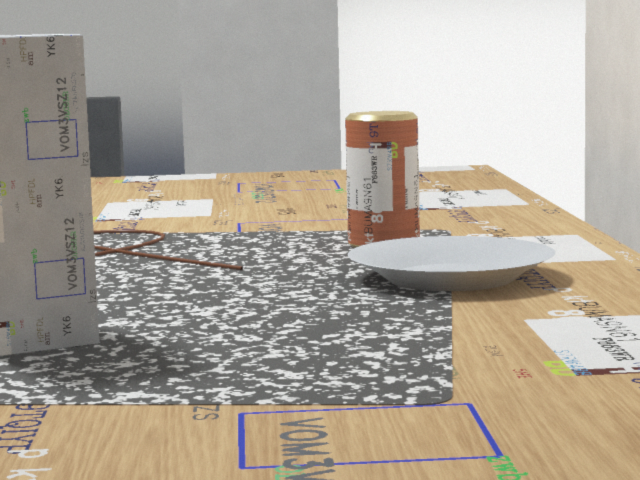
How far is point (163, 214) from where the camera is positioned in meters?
1.514

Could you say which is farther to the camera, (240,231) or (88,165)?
(240,231)

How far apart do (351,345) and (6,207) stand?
0.777 ft

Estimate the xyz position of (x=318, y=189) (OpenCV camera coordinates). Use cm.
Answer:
(-0.2, -6.2, 169.4)

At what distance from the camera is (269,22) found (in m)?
3.398

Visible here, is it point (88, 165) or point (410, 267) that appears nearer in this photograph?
point (88, 165)

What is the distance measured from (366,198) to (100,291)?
269 millimetres

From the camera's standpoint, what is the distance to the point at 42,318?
89.2 cm

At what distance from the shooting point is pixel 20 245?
2.884 feet

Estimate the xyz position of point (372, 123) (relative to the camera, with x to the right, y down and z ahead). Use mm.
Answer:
(46, -103, 1216)

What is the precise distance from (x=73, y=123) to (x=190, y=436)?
0.265m

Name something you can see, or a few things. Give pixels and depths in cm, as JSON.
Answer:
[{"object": "can", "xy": [382, 176], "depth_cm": 122.2}]

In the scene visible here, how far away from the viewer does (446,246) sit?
116.5cm

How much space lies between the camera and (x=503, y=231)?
133.5 cm

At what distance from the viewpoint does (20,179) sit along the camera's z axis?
873 mm

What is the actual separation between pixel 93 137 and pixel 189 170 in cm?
78.8

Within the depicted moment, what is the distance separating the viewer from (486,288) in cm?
105.7

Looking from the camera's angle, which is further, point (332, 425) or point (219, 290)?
point (219, 290)
